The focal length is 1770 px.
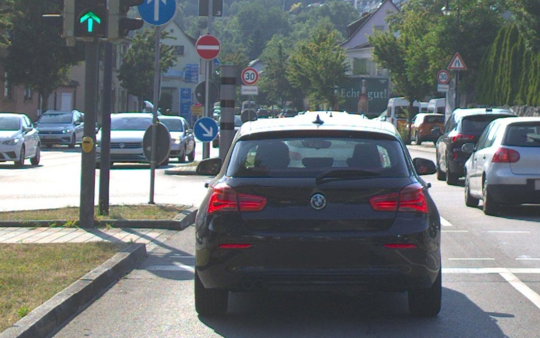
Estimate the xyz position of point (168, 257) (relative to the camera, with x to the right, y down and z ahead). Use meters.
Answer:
(-1.03, 0.89, 18.10)

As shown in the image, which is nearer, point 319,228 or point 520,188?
point 319,228

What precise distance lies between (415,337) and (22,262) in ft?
17.5

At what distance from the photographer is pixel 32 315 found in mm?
12282

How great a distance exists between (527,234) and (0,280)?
372 inches

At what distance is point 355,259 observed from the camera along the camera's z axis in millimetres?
11741

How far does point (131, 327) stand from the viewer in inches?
490

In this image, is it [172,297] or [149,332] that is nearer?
[149,332]

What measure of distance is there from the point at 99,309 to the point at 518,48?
198 feet

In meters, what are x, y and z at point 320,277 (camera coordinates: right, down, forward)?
(0.33, 0.71, 11.71)

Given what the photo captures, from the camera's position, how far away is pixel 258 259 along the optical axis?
11.7m

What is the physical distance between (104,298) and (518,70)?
58857 mm

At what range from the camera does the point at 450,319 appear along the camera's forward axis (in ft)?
40.2

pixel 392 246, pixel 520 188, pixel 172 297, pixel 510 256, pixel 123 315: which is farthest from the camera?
pixel 520 188

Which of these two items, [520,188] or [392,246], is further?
[520,188]

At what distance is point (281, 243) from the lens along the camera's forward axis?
38.2ft

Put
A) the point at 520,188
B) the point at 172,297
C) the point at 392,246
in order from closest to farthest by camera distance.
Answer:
the point at 392,246
the point at 172,297
the point at 520,188

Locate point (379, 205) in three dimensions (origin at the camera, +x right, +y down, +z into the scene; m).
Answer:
(0.73, 0.24, 11.79)

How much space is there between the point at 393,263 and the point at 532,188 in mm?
13752

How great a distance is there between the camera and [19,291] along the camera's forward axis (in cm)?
1381

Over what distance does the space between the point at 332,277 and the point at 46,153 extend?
38144mm

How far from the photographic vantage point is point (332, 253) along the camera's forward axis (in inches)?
457

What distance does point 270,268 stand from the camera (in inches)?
463
